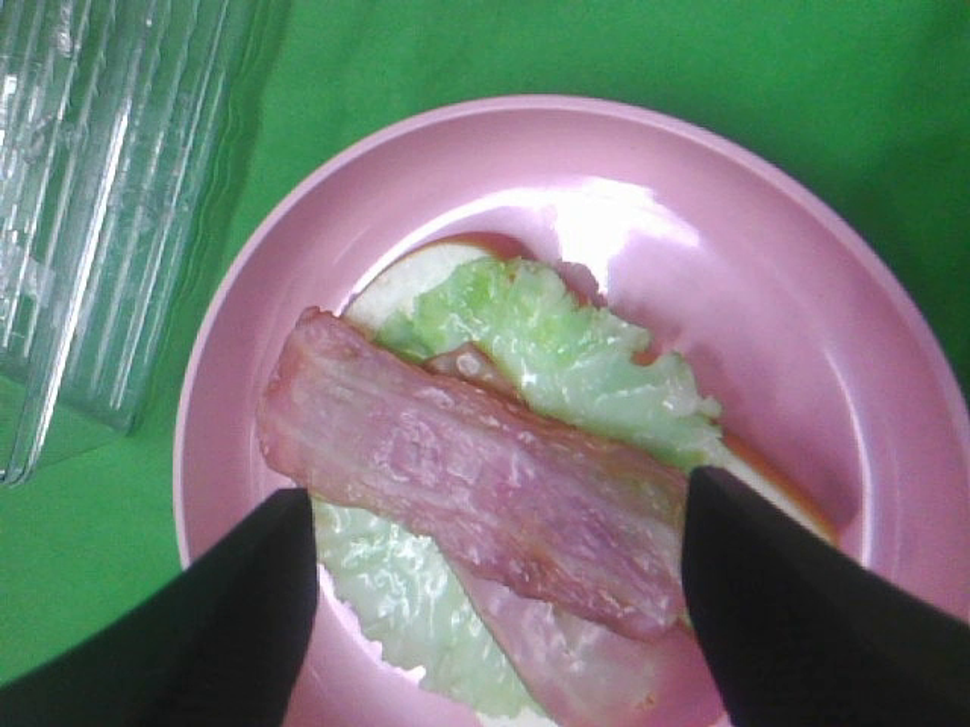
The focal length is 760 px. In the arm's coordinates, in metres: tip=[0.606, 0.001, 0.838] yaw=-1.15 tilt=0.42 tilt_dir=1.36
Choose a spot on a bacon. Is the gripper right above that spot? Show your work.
Bacon: pixel (561, 514)
Going straight down, the gripper lands at: (578, 430)
Error right in the image ≈ -0.003 m
Error up in the image ≈ -0.021 m
Image right, in the arm's axes = (cos(yaw), sin(yaw)) = (cos(-1.15), sin(-1.15)) = (0.408, -0.913)
Image up, in the arm's axes = (-sin(yaw), cos(yaw)) = (0.913, 0.408)
Move = error right · image right + error up · image up = -0.003 · (0.408, -0.913) + (-0.021) · (0.913, 0.408) = (-0.020, -0.006) m
New position = tip + move = (0.606, 0.001) + (-0.020, -0.006) = (0.586, -0.005) m
Distance to move = √((-0.020)² + (-0.006)²) = 0.021 m
Lined up (within 0.02 m)? 0.021 ≥ 0.02, so no
